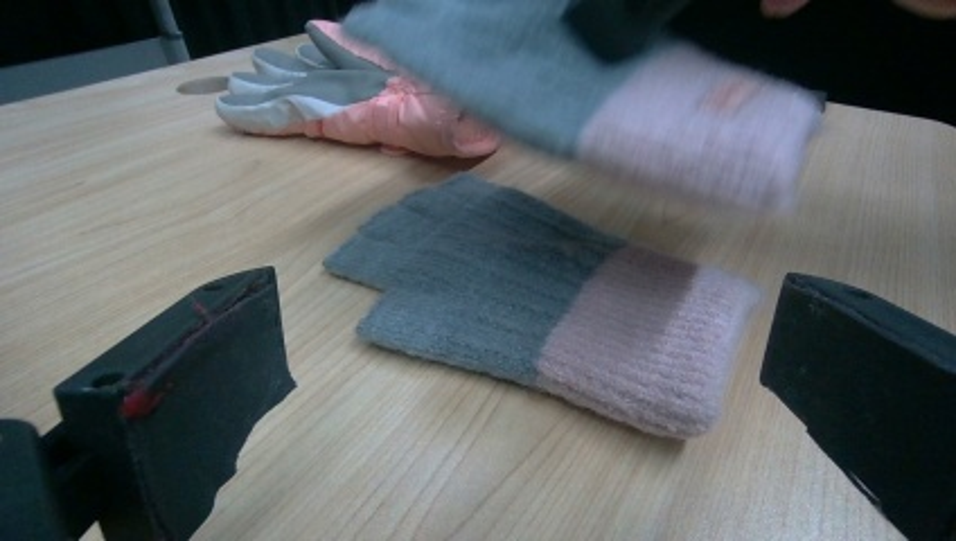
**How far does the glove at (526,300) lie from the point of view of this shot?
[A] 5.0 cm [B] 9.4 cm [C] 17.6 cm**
[C]

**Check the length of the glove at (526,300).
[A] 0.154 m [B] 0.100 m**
[A]

